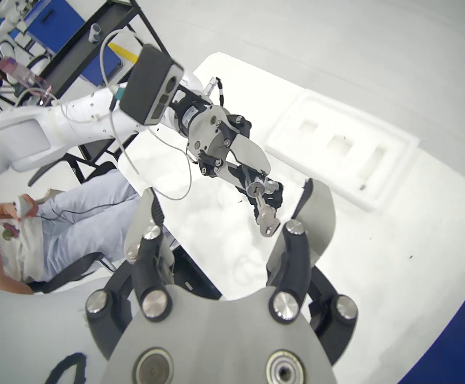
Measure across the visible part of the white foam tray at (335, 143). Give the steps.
Real size ≈ 32.6 cm
Opposite edges: (280, 117), (399, 178)
Size in pixels = √((399 − 280)² + (178 − 117)²) = 134 px
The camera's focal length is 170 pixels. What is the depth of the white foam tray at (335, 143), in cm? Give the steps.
Depth = focal length × real size ÷ size in pixels = 170 × 32.6 ÷ 134 = 41.4 cm
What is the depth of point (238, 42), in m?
1.398
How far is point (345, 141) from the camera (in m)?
0.428
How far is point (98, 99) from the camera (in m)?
0.269
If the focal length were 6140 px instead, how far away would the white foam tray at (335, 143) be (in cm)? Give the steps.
Depth = focal length × real size ÷ size in pixels = 6140 × 32.6 ÷ 134 = 1493.8 cm
